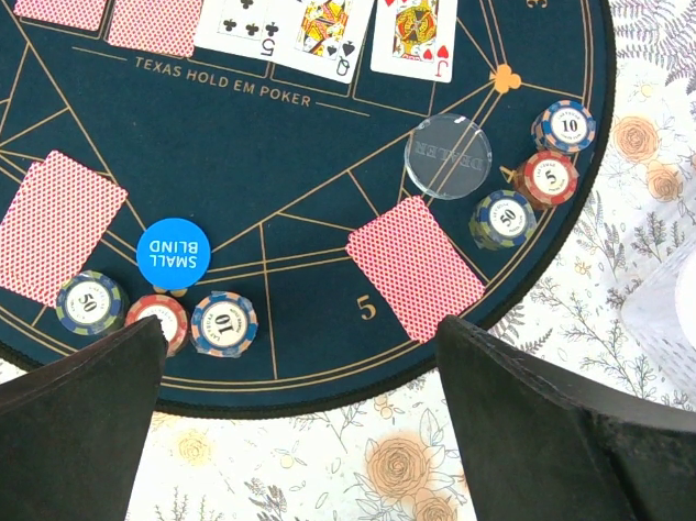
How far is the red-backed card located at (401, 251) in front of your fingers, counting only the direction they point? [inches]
6

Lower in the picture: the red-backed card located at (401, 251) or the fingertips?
the fingertips

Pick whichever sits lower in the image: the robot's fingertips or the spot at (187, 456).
the spot at (187, 456)

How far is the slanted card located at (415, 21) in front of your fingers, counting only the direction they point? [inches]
12

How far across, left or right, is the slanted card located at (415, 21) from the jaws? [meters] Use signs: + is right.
0.09

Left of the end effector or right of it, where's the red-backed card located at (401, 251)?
right

